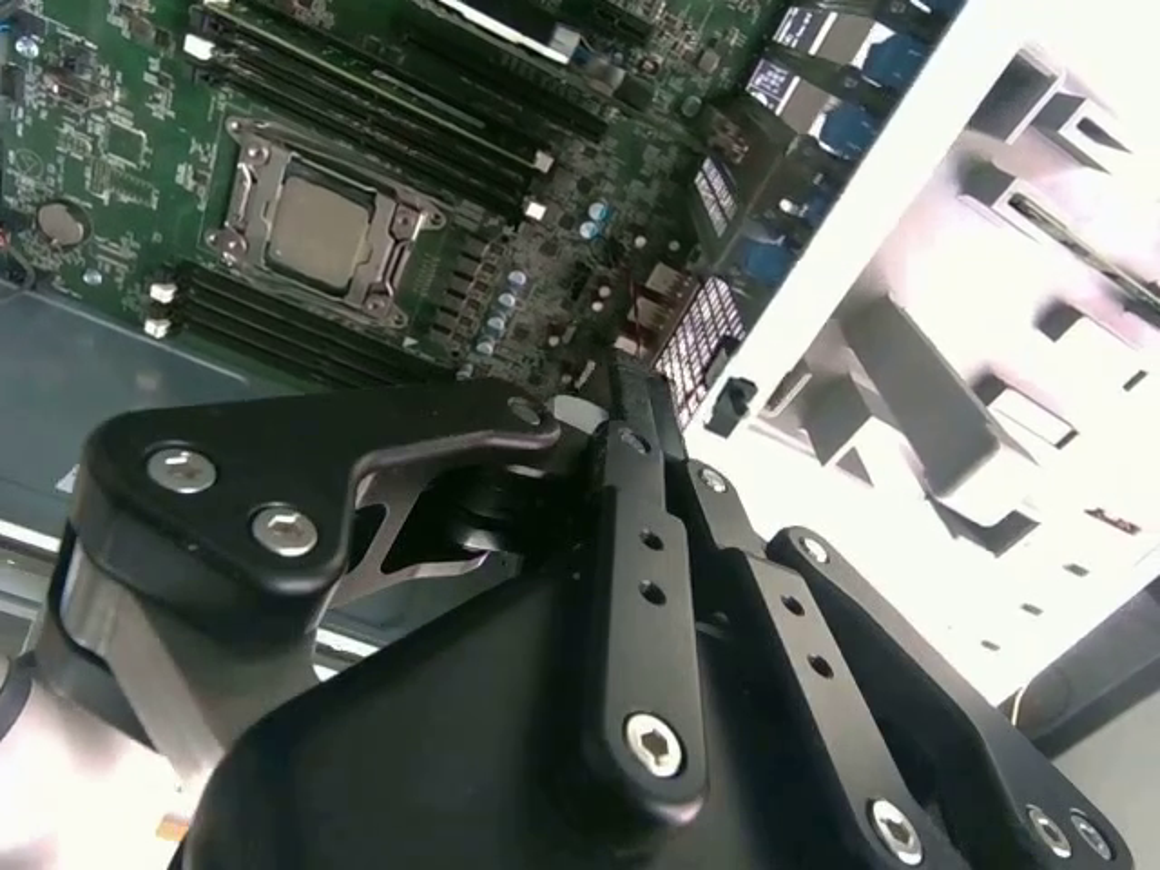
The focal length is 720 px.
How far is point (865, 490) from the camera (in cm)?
42.8
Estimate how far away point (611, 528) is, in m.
0.095
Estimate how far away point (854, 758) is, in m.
0.072
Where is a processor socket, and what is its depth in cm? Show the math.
Pixel: (325, 229)
Edges: (299, 284), (343, 153)
Span in pixels = sqrt((343 - 299)**2 + (284 - 153)**2) = 138 px
Physical span ~ 6.6 cm
Distance = focal length * physical span / span in pixels = 720 * 6.6 / 138 = 34.4 cm
